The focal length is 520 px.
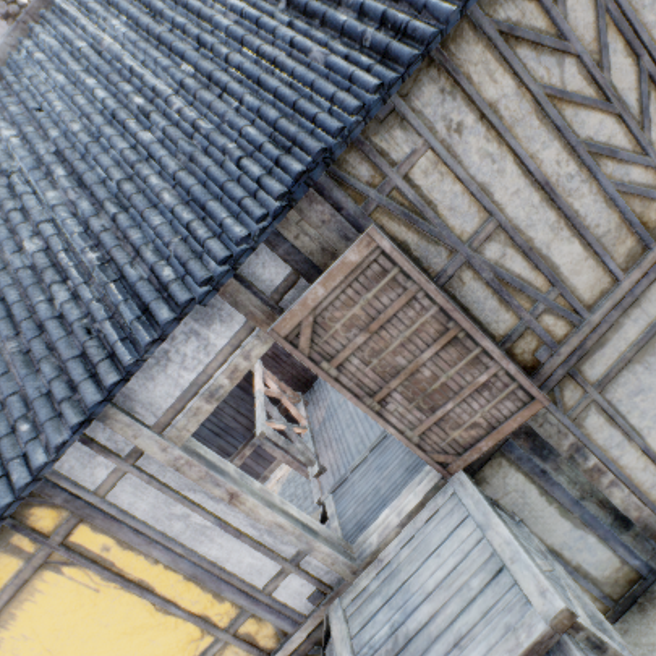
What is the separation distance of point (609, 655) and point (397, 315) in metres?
2.79

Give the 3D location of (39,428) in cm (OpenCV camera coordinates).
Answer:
(-200, 72, 387)

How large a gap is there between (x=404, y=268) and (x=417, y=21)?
5.33ft

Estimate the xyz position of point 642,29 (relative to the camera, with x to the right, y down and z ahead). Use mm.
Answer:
(2593, -2440, 4083)

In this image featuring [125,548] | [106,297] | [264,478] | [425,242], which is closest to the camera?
[106,297]

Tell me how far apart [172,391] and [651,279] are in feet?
14.5

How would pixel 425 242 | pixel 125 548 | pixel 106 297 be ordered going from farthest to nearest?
pixel 125 548
pixel 425 242
pixel 106 297

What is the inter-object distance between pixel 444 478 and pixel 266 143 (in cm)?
331

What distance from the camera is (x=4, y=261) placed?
4.83m

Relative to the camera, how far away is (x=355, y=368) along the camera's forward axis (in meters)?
4.29

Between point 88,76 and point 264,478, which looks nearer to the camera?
point 88,76

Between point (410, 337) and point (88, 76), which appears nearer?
point (410, 337)

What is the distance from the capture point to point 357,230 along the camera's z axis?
421cm

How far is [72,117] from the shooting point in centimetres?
508

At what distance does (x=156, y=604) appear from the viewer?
4786 mm

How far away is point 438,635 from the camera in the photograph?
3.68 m

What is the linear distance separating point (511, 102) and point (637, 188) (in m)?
1.42

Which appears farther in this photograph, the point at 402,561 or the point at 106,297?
the point at 402,561

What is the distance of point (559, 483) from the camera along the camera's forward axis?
5034 millimetres

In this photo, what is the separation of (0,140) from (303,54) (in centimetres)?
359

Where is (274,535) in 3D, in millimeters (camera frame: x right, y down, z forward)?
(-462, 1914, 4777)

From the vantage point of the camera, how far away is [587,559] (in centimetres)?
532

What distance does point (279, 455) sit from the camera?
35.1ft
